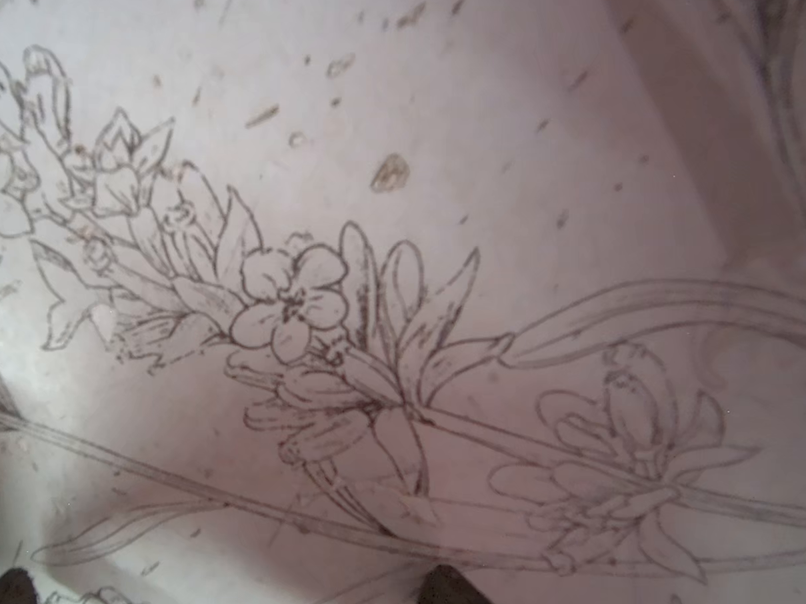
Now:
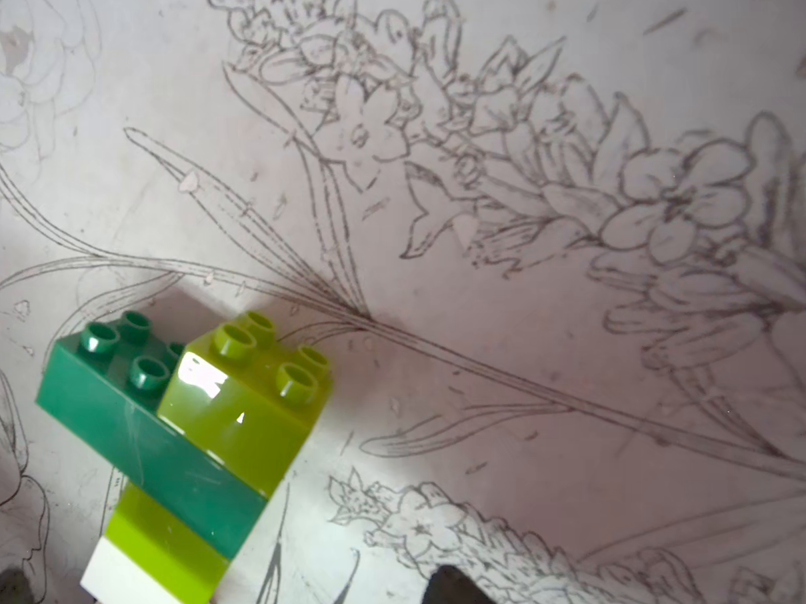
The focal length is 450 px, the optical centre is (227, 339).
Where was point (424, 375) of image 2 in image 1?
[85, 477]
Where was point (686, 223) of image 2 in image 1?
[300, 324]
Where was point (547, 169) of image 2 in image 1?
[174, 260]
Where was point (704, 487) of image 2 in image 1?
[340, 567]
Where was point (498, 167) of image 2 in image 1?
[127, 254]
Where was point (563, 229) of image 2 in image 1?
[197, 324]
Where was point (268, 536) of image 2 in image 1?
out of view
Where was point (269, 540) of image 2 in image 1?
out of view
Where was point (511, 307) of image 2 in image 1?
[160, 404]
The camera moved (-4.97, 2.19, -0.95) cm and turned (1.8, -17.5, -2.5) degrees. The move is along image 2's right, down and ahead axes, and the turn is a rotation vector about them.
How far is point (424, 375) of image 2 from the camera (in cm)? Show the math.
Same point in image 1: (85, 477)
Lens distortion: small, but non-square pixels can throw off triangulation
Depth ~ 11.1 cm
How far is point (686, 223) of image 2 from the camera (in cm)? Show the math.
Same point in image 1: (300, 324)
Lens distortion: small, but non-square pixels can throw off triangulation
Depth ~ 8.7 cm
